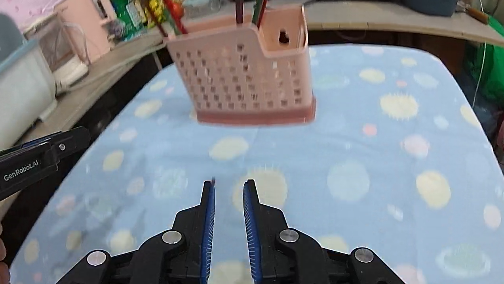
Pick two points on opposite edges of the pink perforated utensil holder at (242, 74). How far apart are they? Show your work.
True span ≈ 15.8 cm
Edges: (233, 15), (249, 124)
Apparent span = √((249 − 233)² + (124 − 15)²) = 110 px
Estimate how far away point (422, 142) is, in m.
0.23
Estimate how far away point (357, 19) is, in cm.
50.1
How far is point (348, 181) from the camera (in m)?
0.24
